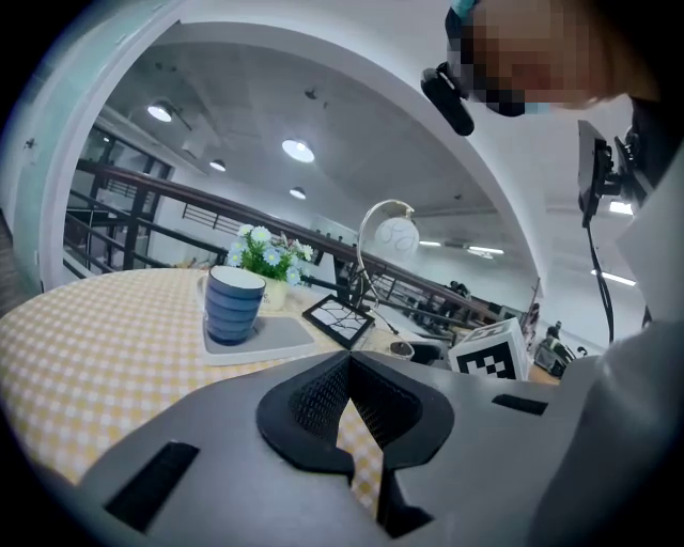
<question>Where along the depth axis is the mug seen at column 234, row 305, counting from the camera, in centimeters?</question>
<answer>Approximately 16.0 centimeters</answer>
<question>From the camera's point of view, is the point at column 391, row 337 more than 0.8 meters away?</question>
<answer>No</answer>
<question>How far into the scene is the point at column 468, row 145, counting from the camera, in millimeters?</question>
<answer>Approximately 902 millimeters</answer>
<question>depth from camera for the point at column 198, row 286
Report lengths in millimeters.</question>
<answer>Approximately 182 millimeters</answer>
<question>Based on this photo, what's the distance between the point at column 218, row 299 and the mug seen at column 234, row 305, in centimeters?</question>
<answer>Approximately 1.9 centimeters</answer>
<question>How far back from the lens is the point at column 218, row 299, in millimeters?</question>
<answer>Approximately 150 millimeters</answer>
